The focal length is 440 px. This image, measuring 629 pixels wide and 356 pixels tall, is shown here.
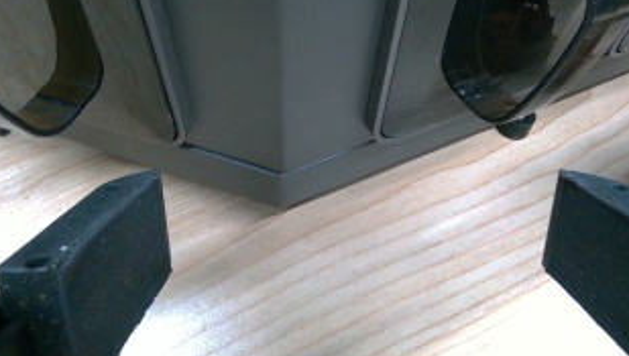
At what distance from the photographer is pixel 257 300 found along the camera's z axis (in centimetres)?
17.8

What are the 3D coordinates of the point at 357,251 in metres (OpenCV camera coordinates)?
(0.019, 0.032, 0.196)

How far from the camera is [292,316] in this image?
17.8 centimetres

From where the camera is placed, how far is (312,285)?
18.7cm

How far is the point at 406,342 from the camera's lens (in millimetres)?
180

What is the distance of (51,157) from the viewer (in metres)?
0.189

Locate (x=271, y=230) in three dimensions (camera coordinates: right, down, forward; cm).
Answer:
(-1.9, 2.3, 19.5)

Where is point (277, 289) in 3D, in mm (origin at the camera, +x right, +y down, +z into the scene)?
(-15, 46, 182)

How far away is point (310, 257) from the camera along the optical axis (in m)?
0.193

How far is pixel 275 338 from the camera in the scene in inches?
6.71

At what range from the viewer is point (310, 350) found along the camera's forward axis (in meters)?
0.171

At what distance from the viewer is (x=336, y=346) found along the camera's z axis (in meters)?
0.175

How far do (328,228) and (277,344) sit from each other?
5.5 cm
